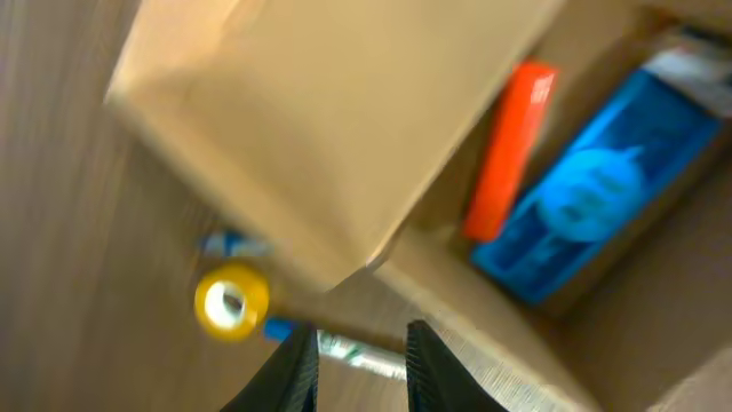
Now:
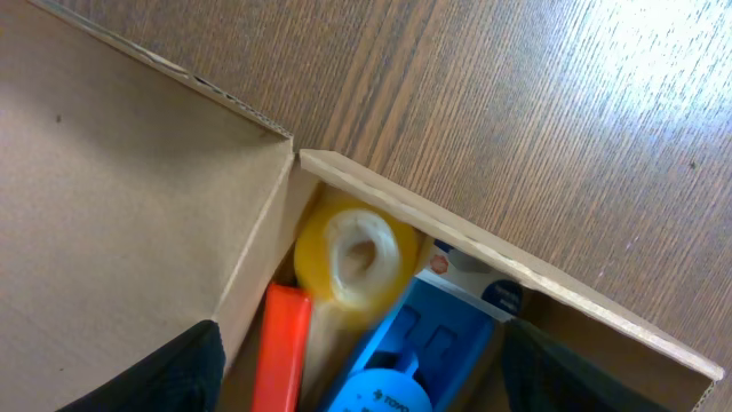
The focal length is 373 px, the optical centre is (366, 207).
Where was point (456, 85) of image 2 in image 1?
out of view
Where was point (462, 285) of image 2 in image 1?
[708, 70]
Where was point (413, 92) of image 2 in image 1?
out of view
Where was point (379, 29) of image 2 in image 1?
out of view
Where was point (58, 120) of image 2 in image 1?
out of view
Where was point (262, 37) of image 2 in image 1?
out of view
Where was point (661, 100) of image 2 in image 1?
out of view
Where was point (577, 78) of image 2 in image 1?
out of view
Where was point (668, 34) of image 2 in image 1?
out of view
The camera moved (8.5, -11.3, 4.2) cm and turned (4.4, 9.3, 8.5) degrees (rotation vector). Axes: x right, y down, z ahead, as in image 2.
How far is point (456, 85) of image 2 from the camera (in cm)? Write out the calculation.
Match in image 1: out of view, so can't triangulate
Depth ≈ 19.0 cm
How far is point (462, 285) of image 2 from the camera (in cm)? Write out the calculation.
Match in image 1: (708, 70)
Lens distortion: small
Without the rotation = (708, 70) rotated by (-4.4, -9.3, -8.5) degrees = (586, 77)
Shift in y = 77 − 285 = -208 px
Pixels from centre = 77 − 207 = -130 px
Depth = (focal length × move down − pixels from centre × move ahead) / shift = (373 × (-11.3) − (-130) × 4.2) / (-208) = (-4214.9 − (-546)) / (-208) = -3668.9 / (-208) = 17.6 cm
